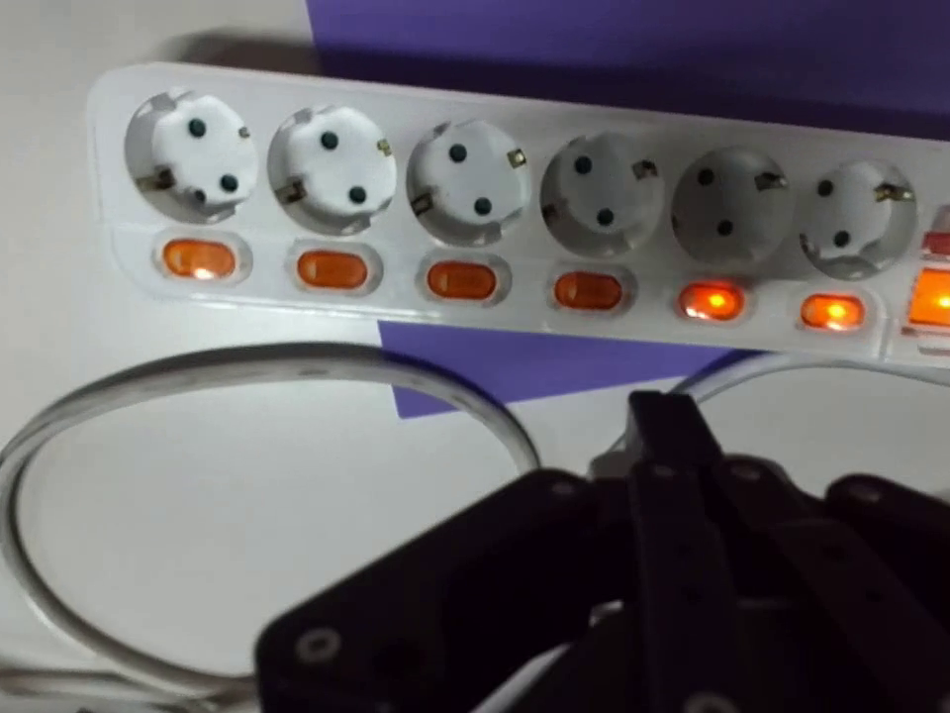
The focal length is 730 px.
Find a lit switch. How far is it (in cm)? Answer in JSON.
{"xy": [710, 299], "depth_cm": 24.2}
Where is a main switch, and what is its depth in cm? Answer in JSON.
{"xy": [945, 299], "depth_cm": 24.6}
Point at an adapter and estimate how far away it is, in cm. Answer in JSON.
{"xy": [536, 250], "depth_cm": 23.6}
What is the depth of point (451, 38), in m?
0.247
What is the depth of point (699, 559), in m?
0.096
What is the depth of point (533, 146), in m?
0.224
